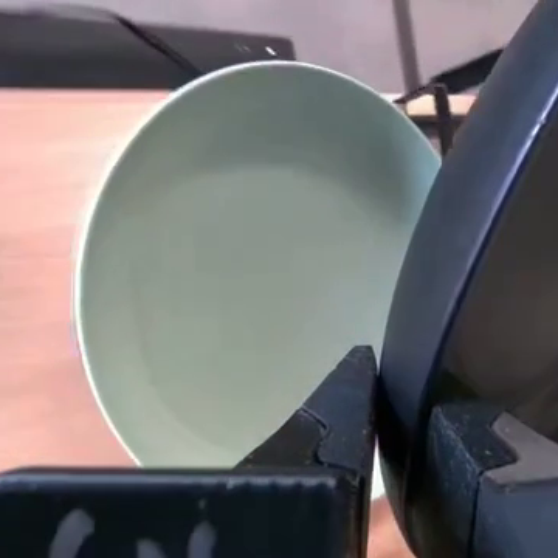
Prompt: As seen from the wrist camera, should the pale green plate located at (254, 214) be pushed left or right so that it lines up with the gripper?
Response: right

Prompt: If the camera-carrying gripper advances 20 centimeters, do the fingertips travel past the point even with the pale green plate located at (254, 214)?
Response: yes

